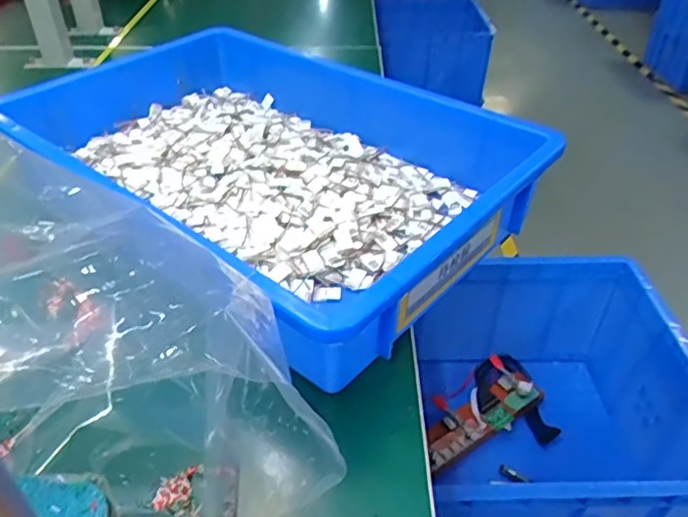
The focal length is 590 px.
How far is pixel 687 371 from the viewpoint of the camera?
2.600 feet

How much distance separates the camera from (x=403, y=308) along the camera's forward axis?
15.33 inches

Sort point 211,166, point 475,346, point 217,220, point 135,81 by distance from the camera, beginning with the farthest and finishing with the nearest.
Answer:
point 475,346 → point 135,81 → point 211,166 → point 217,220

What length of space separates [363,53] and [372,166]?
1.362ft

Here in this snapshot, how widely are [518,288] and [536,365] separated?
18.7 centimetres

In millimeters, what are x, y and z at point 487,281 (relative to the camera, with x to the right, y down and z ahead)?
(234, 38, 968)

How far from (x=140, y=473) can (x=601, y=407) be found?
0.859 m

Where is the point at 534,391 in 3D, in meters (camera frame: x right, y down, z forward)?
(0.316, 0.220, 0.982)

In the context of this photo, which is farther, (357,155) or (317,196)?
(357,155)

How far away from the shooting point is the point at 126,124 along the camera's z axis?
24.43 inches

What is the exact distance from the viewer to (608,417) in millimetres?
962

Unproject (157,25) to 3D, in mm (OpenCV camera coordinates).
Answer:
(-379, -474, 1189)

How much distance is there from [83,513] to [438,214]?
0.411m

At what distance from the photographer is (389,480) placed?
0.331 metres

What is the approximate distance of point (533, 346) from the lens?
105.7 centimetres

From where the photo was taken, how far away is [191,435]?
0.340m

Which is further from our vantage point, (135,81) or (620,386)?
(620,386)

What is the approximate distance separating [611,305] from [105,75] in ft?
2.755

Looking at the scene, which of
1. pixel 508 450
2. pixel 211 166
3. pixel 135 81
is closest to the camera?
pixel 211 166

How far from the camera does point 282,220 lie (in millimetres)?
474

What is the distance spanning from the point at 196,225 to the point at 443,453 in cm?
58.5

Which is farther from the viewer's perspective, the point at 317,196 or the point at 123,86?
the point at 123,86

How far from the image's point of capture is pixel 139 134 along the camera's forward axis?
0.603m
